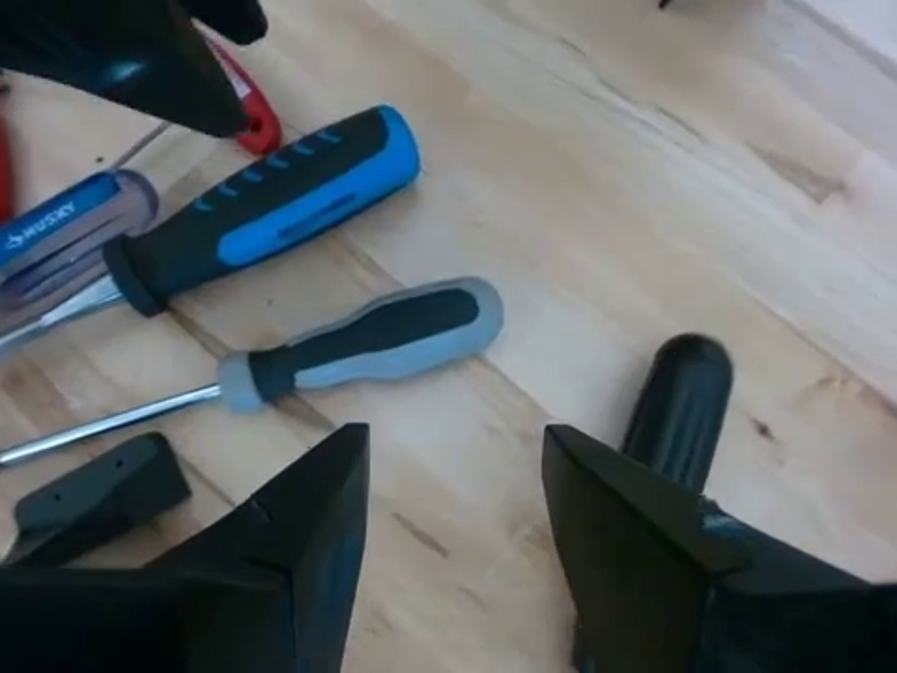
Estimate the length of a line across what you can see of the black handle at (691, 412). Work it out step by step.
True span ≈ 2.6 cm
Endpoints: (640, 395), (721, 422)
Span in pixels = √((721 − 640)² + (422 − 395)²) = 85 px
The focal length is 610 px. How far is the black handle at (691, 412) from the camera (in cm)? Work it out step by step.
Depth = focal length × true span / span in pixels = 610 × 2.6 / 85 = 18.7 cm
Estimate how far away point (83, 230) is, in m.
0.218
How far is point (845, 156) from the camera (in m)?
0.248
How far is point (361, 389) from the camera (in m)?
0.226
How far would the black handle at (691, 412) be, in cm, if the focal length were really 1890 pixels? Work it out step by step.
Depth = focal length × true span / span in pixels = 1890 × 2.6 / 85 = 57.8 cm
